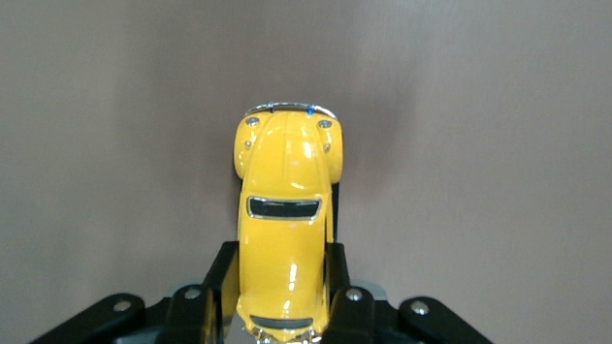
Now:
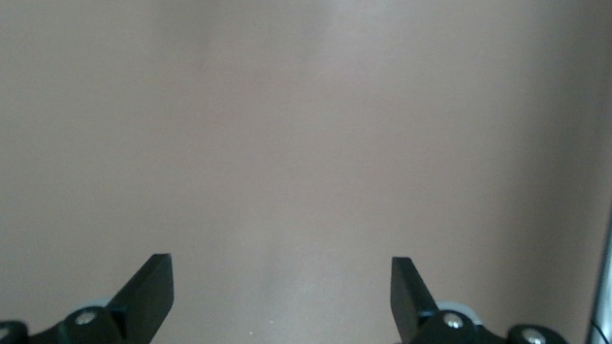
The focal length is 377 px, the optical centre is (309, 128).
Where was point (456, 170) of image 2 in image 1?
out of view
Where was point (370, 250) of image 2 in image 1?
out of view
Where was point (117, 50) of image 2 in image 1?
[64, 119]
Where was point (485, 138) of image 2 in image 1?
out of view
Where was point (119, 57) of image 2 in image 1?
[68, 133]
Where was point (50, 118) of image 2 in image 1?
out of view
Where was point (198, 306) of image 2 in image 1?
out of view
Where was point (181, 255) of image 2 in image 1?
out of view
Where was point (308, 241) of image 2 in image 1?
out of view
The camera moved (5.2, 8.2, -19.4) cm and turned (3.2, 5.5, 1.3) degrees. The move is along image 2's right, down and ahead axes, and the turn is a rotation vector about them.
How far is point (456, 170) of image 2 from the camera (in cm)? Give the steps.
Match in image 1: out of view, so can't triangulate
Depth by eye ≈ 38.3 cm
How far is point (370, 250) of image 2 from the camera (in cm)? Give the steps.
Match in image 1: out of view, so can't triangulate
Depth by eye ≈ 37.8 cm
